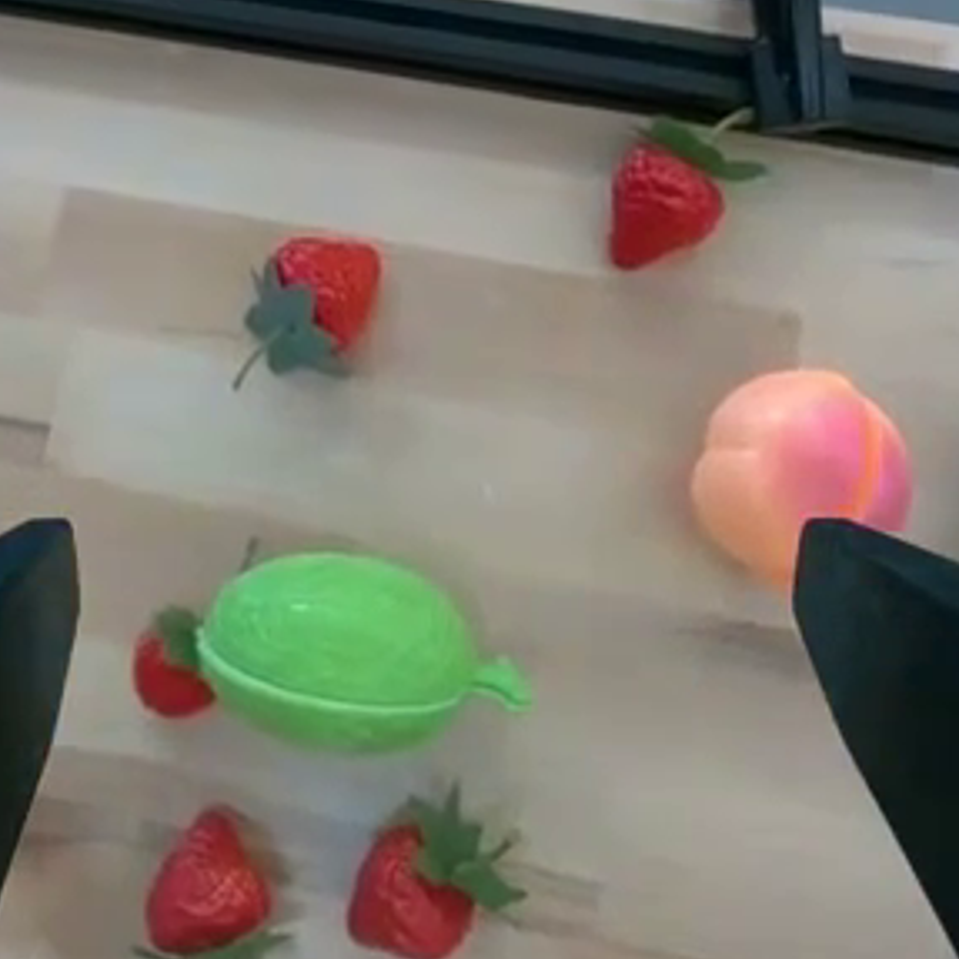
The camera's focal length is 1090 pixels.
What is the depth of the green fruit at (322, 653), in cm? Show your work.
Physical size ≈ 7.0 cm
Endpoints: (202, 653), (479, 653)
Size in the image = 479 − 202 = 277 px
Depth = focal length × physical size / size in the image = 1090 × 7.0 / 277 = 27.5 cm
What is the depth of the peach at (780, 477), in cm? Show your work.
Physical size ≈ 5.2 cm
Endpoints: (699, 522), (887, 420)
Size in the image = √((887 − 699)² + (522 − 420)²) = 214 px
Depth = focal length × physical size / size in the image = 1090 × 5.2 / 214 = 26.5 cm
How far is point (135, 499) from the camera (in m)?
0.318
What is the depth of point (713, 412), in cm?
30.7
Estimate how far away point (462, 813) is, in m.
0.293
